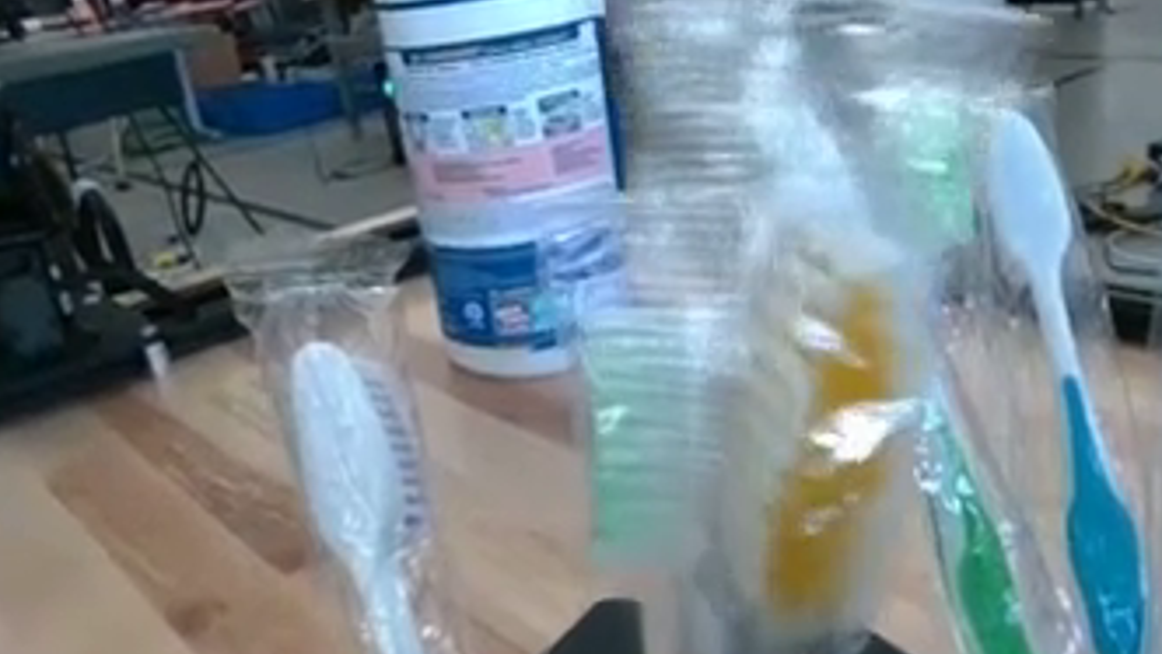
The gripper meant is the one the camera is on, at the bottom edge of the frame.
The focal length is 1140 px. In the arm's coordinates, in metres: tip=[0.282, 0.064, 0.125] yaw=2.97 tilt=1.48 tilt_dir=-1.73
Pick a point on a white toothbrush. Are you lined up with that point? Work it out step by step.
White toothbrush: pixel (362, 466)
Spot straight below the gripper: below the picture
Offset right in the picture ~ -0.044 m
Offset up in the picture ~ 0.050 m
Picture right, in the arm's axes = (cos(yaw), sin(yaw)) = (cos(2.97), sin(2.97)) = (-0.985, 0.171)
Picture up, in the arm's axes = (-sin(yaw), cos(yaw)) = (-0.171, -0.985)
Move = offset right * picture right + offset up * picture up = -0.044 * (-0.985, 0.171) + 0.050 * (-0.171, -0.985) = (0.035, -0.057) m
Target = tip + move = (0.282, 0.064) + (0.035, -0.057) = (0.317, 0.007) m
Length of the move = sqrt(0.035**2 + (-0.057)**2) = 0.067 m
Lined up (within 0.02 m)? 0.067 >= 0.02, so no
